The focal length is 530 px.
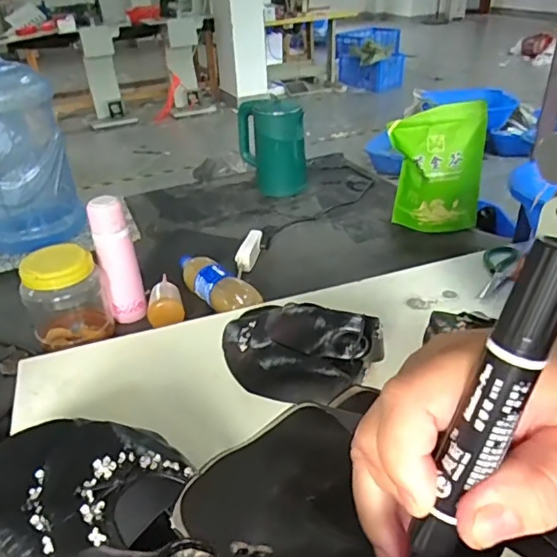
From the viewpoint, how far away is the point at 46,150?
1.12 meters

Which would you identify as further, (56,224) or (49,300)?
(56,224)

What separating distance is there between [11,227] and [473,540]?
1202 millimetres

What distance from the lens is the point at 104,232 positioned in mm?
887

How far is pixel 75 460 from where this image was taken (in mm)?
516

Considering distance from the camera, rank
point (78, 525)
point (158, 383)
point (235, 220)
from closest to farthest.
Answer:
point (78, 525) < point (158, 383) < point (235, 220)

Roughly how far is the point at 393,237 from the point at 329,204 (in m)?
0.22

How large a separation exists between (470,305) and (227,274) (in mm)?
419

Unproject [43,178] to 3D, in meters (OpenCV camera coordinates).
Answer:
(-0.500, -0.213, 1.129)

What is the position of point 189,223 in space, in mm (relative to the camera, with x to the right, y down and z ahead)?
(-219, -136, 1311)

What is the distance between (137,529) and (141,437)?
0.11m

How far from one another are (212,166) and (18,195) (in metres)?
1.64

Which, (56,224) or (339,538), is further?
(56,224)

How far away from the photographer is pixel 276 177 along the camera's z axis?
1.38 m

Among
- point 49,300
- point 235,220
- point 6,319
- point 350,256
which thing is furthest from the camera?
point 235,220

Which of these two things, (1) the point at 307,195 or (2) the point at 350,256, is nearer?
(2) the point at 350,256

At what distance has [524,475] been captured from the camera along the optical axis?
16.6cm

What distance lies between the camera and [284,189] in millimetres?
1391

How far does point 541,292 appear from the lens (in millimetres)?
147

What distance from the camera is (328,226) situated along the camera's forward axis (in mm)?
1253

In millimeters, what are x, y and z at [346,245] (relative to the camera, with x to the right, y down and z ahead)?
(153, -75, 1189)

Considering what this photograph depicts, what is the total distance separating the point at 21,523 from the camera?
0.48 m

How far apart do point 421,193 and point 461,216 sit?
0.338 ft
